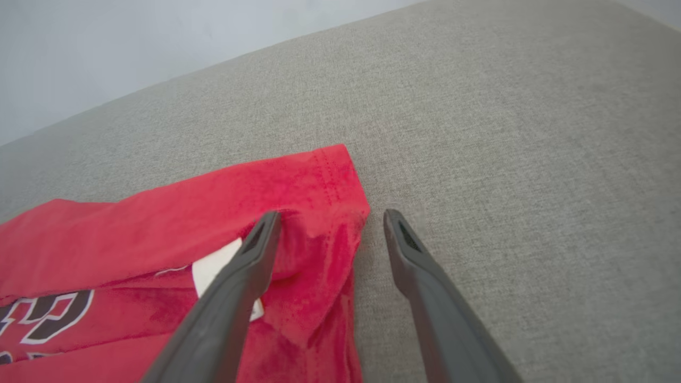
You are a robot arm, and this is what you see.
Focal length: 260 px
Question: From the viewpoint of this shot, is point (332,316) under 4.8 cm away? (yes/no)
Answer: No

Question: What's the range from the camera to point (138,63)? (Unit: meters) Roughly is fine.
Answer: 0.45 m

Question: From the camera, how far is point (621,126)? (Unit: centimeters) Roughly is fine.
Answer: 13 cm

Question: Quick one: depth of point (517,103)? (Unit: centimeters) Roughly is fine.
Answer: 16 cm

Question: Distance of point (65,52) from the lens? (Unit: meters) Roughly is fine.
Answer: 0.42 m

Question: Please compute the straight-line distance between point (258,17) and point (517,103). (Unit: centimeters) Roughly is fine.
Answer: 43 cm

